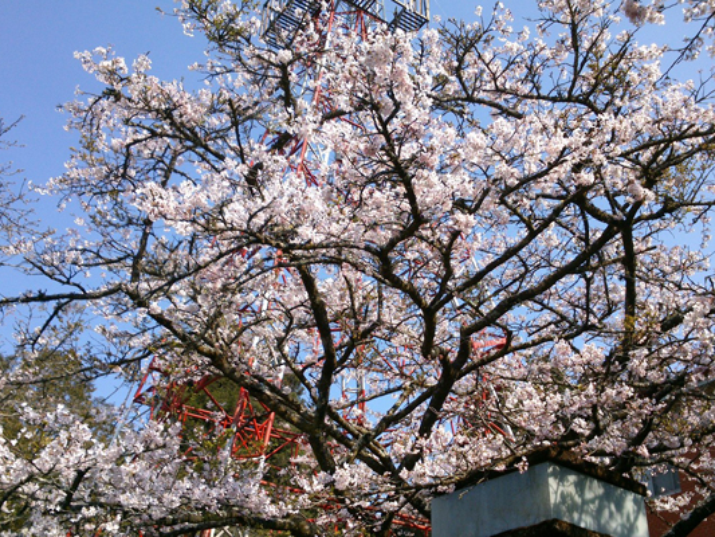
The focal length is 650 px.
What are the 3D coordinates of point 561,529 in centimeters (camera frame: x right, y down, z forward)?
(116, 148, 370)

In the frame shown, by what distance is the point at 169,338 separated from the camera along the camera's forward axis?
625cm

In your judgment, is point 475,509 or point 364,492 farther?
point 364,492

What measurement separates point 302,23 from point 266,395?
4278 mm

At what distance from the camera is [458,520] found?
435cm

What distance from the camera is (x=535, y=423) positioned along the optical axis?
5475 millimetres

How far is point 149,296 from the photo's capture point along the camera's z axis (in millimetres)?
5273

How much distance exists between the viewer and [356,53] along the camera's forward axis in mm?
5580

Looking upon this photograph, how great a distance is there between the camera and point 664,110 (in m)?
6.46

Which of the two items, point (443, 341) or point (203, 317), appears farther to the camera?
point (443, 341)

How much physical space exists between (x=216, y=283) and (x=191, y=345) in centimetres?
81

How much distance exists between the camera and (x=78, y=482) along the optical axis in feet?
16.9

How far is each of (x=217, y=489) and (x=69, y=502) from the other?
1252 mm

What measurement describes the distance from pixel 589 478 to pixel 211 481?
3772 millimetres

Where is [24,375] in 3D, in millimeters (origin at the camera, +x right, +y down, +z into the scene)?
(-3330, 1067, 6380)

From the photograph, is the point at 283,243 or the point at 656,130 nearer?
the point at 283,243

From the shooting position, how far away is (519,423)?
5809mm

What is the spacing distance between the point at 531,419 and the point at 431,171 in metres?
2.30

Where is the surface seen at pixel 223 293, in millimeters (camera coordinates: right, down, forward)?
(-1211, 224, 5798)

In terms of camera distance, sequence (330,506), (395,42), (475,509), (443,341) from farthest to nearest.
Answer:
(443,341)
(330,506)
(395,42)
(475,509)

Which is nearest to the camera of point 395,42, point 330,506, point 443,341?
point 395,42

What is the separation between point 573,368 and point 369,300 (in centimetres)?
224

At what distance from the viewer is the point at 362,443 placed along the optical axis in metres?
5.90
